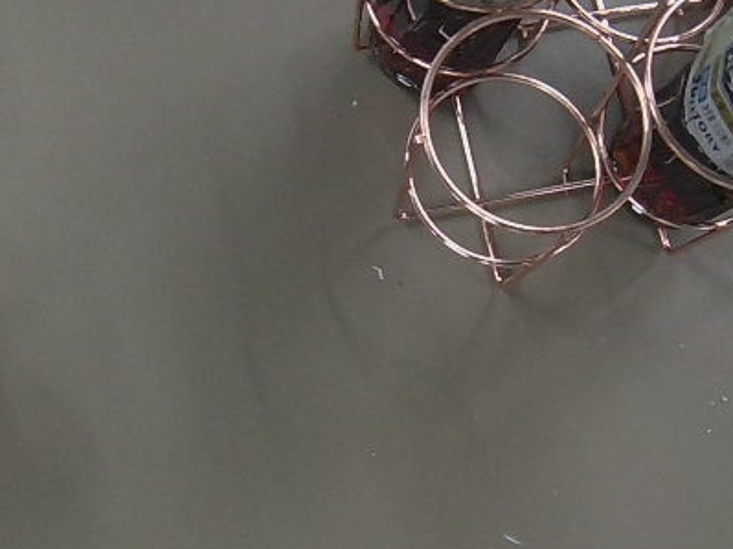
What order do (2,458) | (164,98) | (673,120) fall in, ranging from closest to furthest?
(673,120), (2,458), (164,98)

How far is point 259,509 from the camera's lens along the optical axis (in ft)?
1.280

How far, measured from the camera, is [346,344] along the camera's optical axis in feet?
1.334

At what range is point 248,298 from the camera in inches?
16.06

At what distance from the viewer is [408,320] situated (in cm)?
41.0

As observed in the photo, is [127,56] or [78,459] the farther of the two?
[127,56]

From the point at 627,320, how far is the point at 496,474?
0.329ft

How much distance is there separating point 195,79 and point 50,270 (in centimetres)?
11.4

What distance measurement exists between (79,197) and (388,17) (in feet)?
0.547

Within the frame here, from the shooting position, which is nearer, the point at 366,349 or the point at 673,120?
the point at 673,120

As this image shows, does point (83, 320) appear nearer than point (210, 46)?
Yes

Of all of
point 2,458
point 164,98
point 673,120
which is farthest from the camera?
point 164,98

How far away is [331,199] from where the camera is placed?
16.51 inches

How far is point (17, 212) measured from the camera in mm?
410

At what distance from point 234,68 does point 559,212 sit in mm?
176

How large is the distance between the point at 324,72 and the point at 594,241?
6.26 inches

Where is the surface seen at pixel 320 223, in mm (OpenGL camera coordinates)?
(-22, 25, -417)

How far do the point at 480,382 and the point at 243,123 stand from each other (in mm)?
170

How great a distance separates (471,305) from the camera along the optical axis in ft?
1.356

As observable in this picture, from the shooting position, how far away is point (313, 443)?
1.302ft

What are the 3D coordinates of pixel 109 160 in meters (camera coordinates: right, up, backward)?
(-0.122, 0.054, -0.416)

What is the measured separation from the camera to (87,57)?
1.394 feet

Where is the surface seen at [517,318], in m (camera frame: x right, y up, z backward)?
(0.074, -0.022, -0.413)
